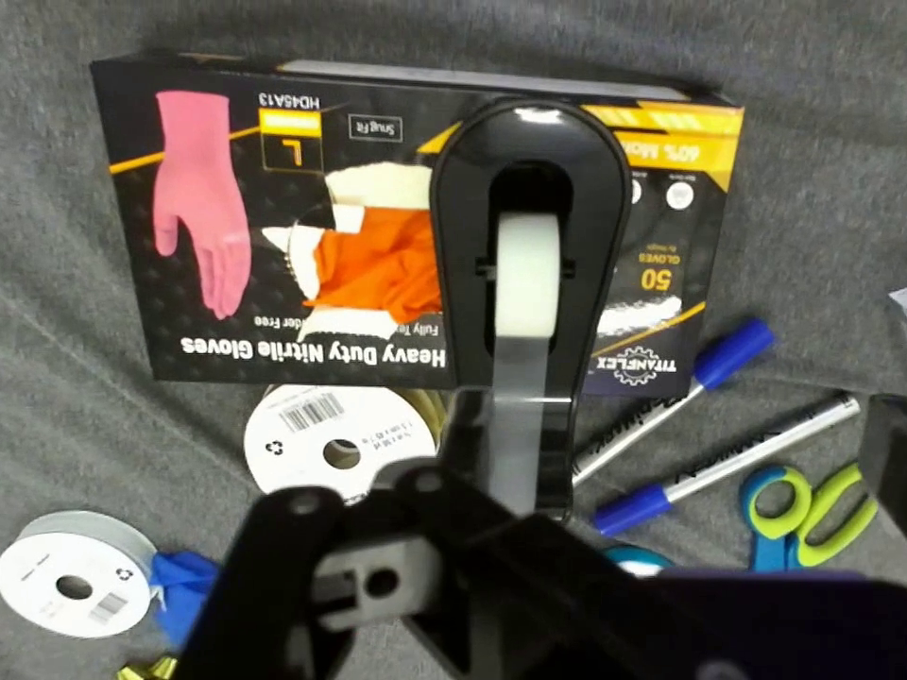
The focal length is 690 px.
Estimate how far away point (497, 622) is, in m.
0.097
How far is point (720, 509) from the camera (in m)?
0.429
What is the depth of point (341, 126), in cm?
26.5
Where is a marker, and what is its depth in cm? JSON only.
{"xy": [645, 503], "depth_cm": 40.9}
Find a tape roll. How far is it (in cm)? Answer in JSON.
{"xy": [75, 568], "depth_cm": 39.7}
